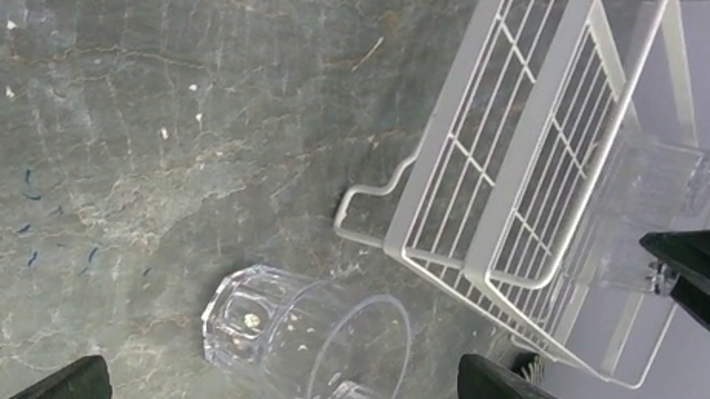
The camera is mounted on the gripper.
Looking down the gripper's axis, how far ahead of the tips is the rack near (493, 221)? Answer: Looks like 149 mm.
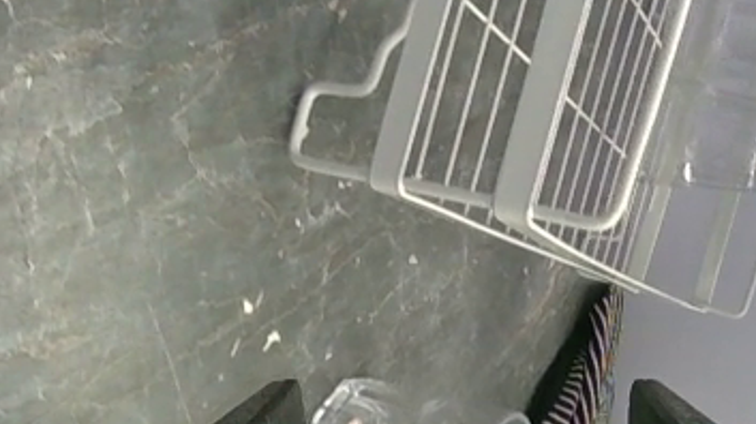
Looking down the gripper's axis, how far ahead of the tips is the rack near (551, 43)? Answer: Looks like 168 mm.
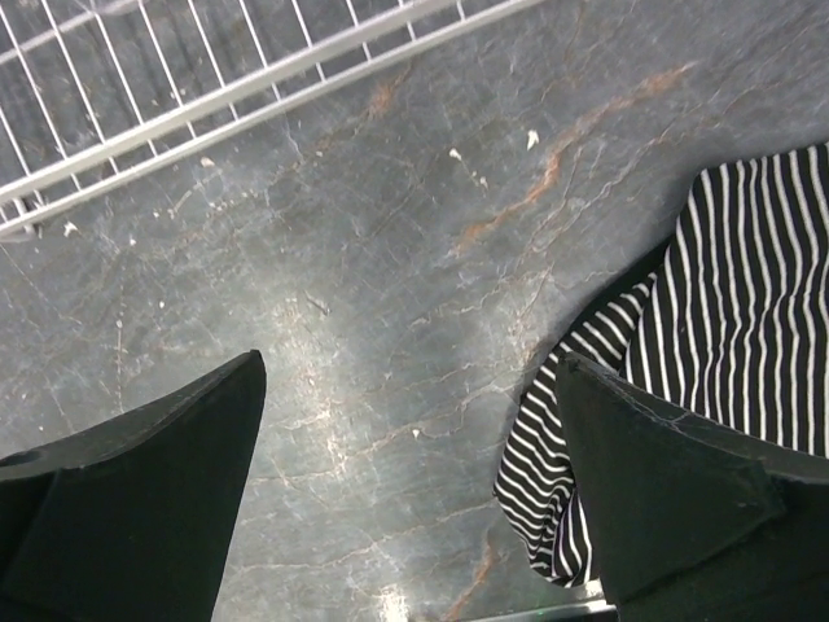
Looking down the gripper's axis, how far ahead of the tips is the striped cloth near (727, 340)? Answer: Looks like 87 mm.
